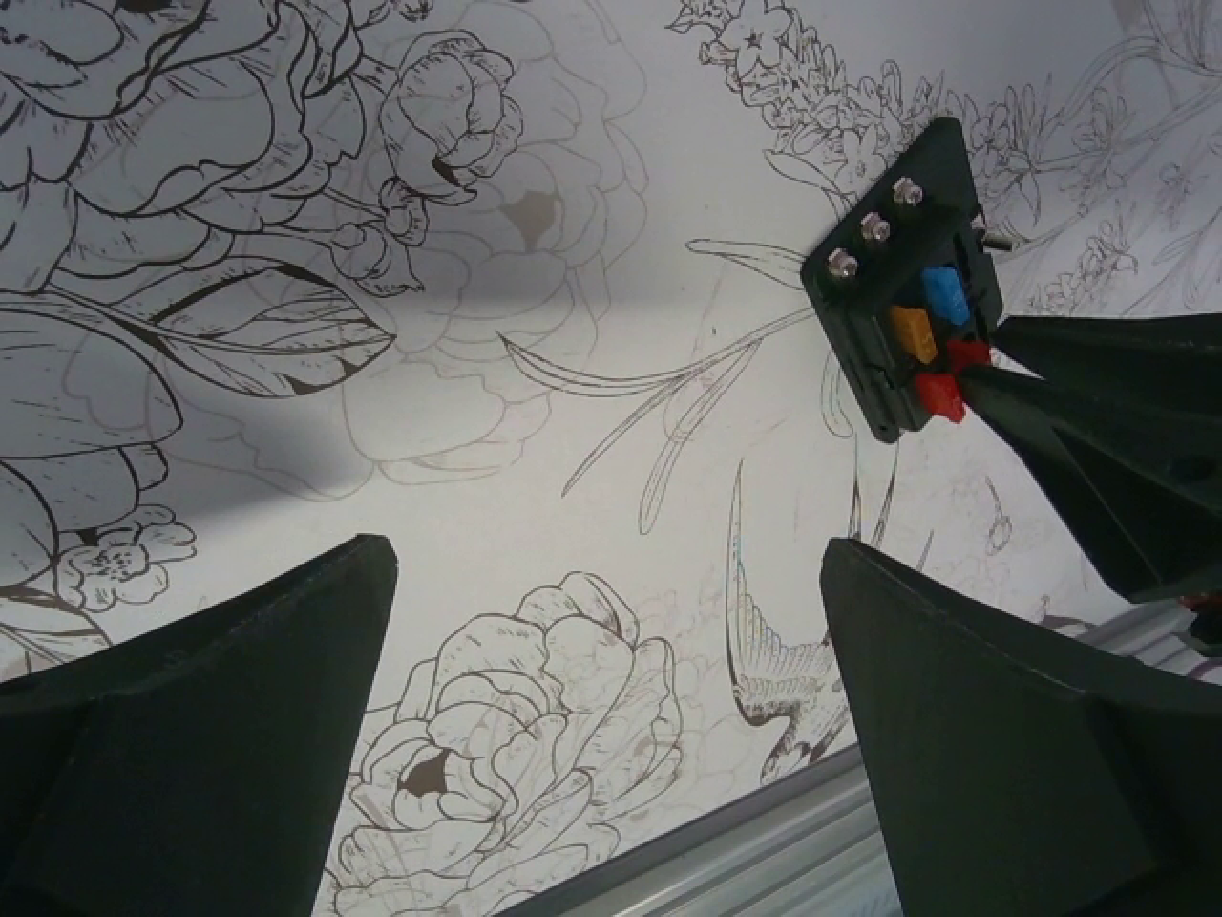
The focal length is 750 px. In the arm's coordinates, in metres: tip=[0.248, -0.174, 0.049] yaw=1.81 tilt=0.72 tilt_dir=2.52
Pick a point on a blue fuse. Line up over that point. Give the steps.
Blue fuse: pixel (944, 287)
Where the gripper would land: (485, 469)
Error right in the picture ≈ 0.133 m
Error up in the picture ≈ 0.034 m
Picture right, in the arm's axes = (cos(yaw), sin(yaw)) = (cos(1.81), sin(1.81)) = (-0.237, 0.972)
Picture up, in the arm's axes = (-sin(yaw), cos(yaw)) = (-0.972, -0.237)
Move = error right * picture right + error up * picture up = 0.133 * (-0.237, 0.972) + 0.034 * (-0.972, -0.237) = (-0.065, 0.121) m
Target = tip + move = (0.248, -0.174) + (-0.065, 0.121) = (0.183, -0.053) m
Distance to move = sqrt((-0.065)^2 + 0.121^2) = 0.137 m
Lined up to begin with (within 0.02 m)? 0.137 >= 0.02, so no
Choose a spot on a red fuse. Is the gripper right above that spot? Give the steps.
Red fuse: pixel (940, 396)
Where the gripper would land: (485, 469)
Error right in the picture ≈ 0.138 m
Error up in the picture ≈ 0.001 m
Picture right, in the arm's axes = (cos(yaw), sin(yaw)) = (cos(1.81), sin(1.81)) = (-0.237, 0.972)
Picture up, in the arm's axes = (-sin(yaw), cos(yaw)) = (-0.972, -0.237)
Move = error right * picture right + error up * picture up = 0.138 * (-0.237, 0.972) + 0.001 * (-0.972, -0.237) = (-0.034, 0.134) m
Target = tip + move = (0.248, -0.174) + (-0.034, 0.134) = (0.214, -0.040) m
Distance to move = sqrt((-0.034)^2 + 0.134^2) = 0.138 m
Lined up (within 0.02 m)? 0.138 >= 0.02, so no
